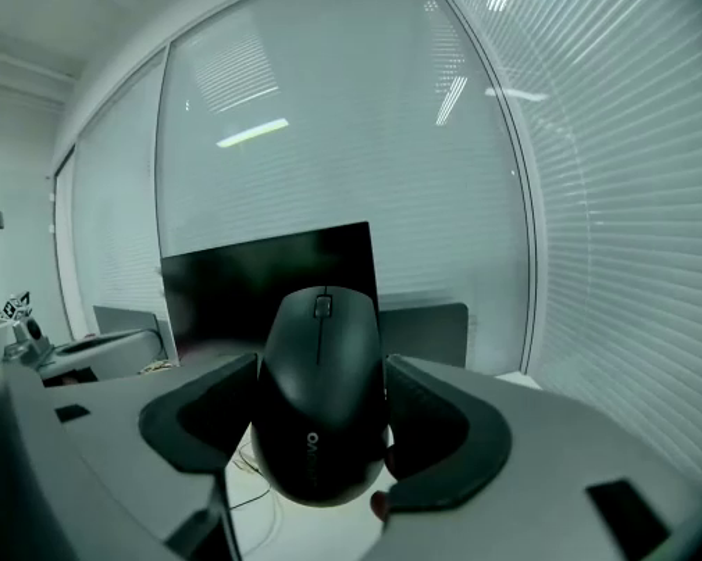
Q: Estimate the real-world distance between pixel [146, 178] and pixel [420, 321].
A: 117.5 cm
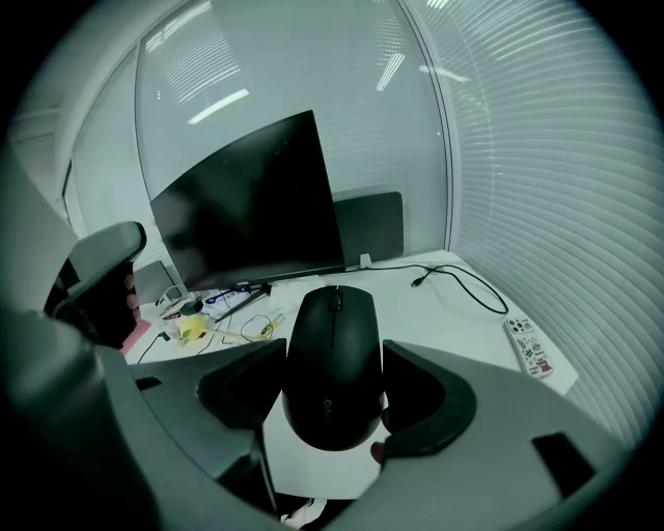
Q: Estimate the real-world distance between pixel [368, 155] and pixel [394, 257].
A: 36.2 cm
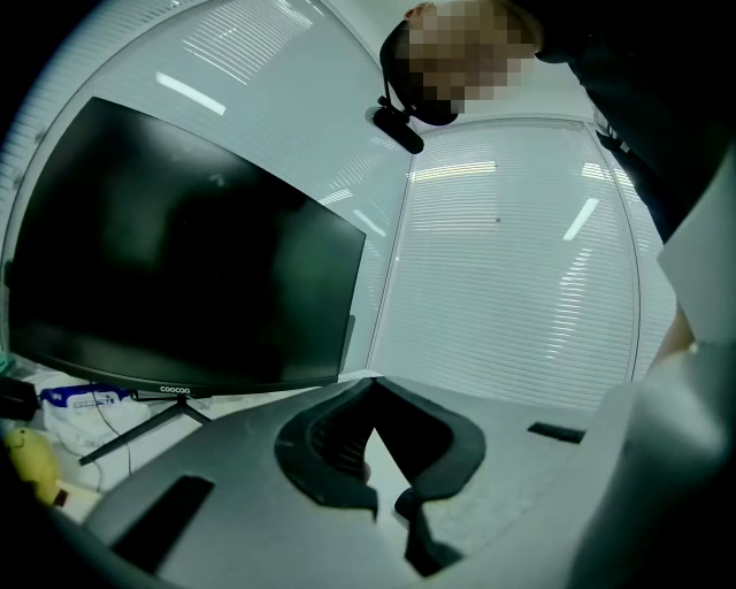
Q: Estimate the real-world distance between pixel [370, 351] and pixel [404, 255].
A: 51.3 cm
